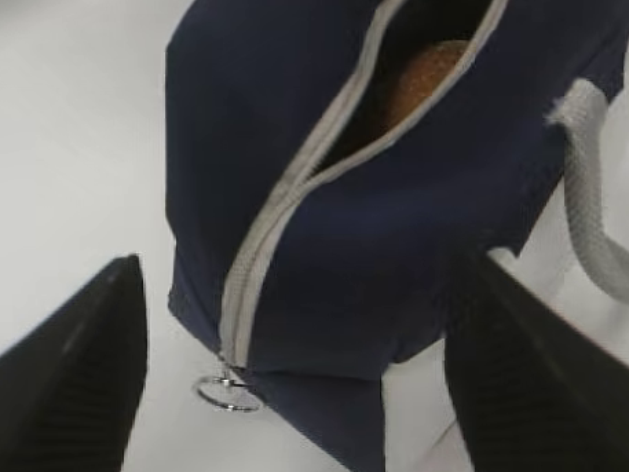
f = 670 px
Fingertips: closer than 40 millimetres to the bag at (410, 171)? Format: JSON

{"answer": false}

